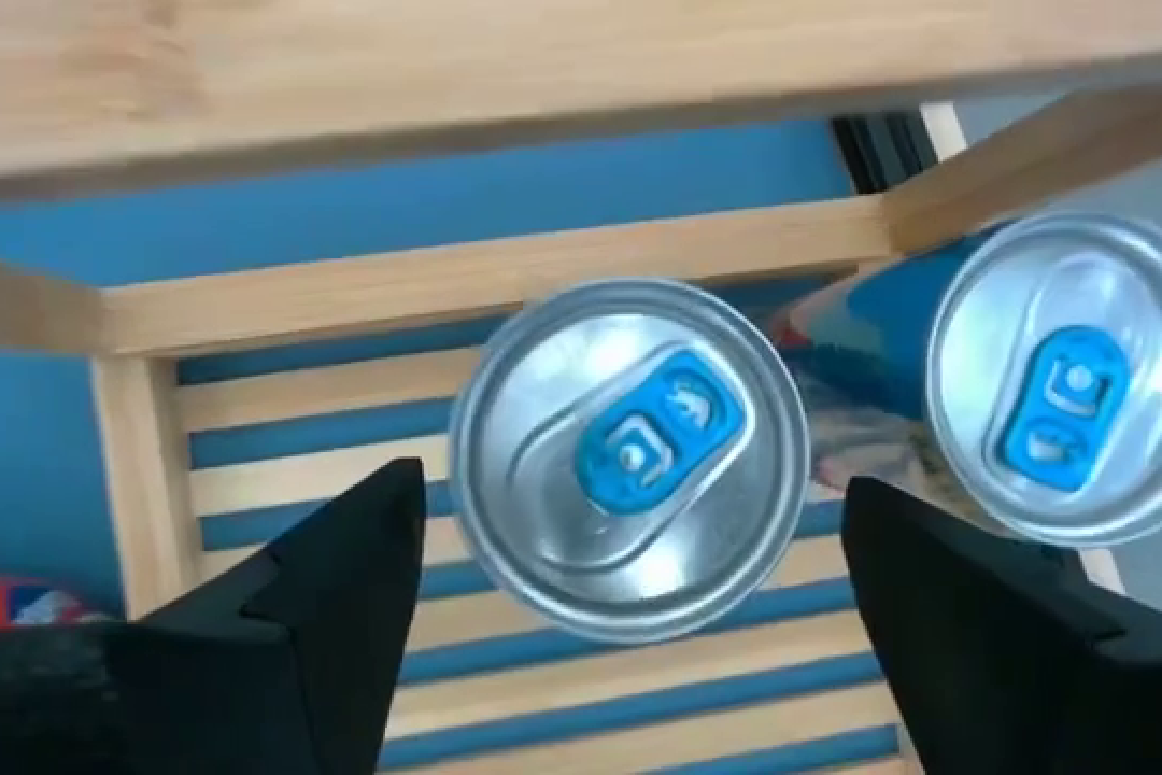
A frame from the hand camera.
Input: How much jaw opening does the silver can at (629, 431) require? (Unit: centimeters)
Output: 5
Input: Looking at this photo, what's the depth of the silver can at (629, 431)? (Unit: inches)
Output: 4
